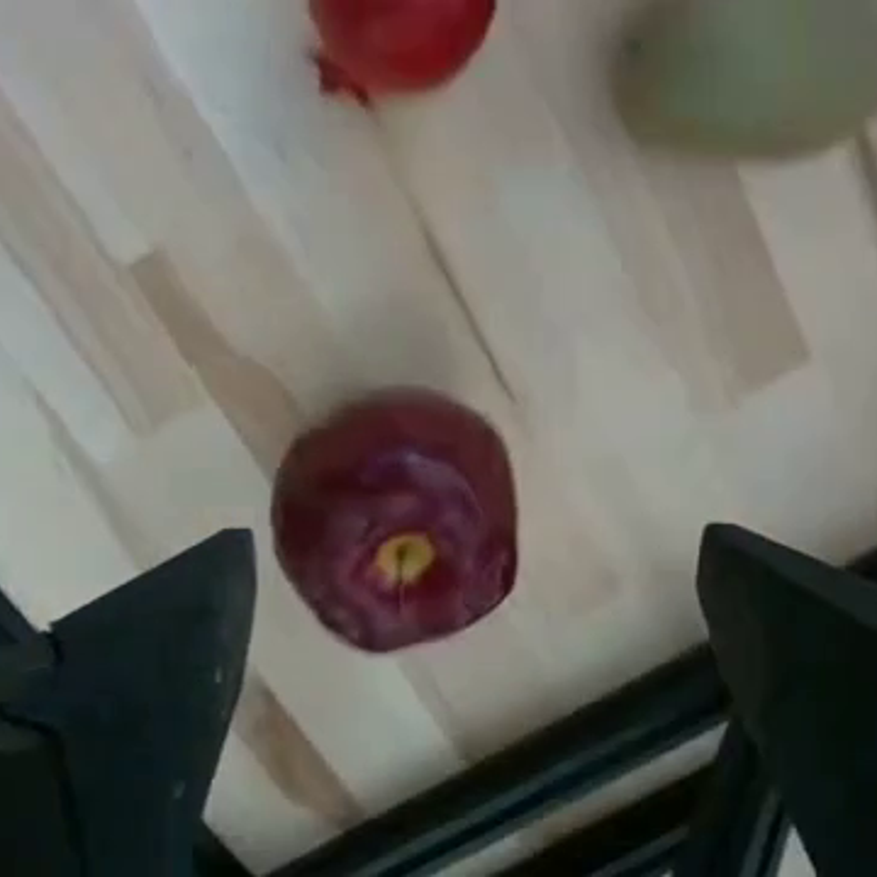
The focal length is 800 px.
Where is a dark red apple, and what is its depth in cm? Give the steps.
Pixel: (388, 517)
Opposite edges: (277, 548), (513, 489)
Size in the image = √((513 - 277)² + (548 - 489)²) = 243 px
Real size ≈ 6.1 cm
Depth = focal length · real size / size in the image = 800 · 6.1 / 243 = 20.1 cm
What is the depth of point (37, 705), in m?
0.06
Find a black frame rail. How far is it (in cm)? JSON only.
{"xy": [671, 707], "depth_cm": 28.9}
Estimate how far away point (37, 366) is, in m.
0.24
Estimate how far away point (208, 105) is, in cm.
22.5
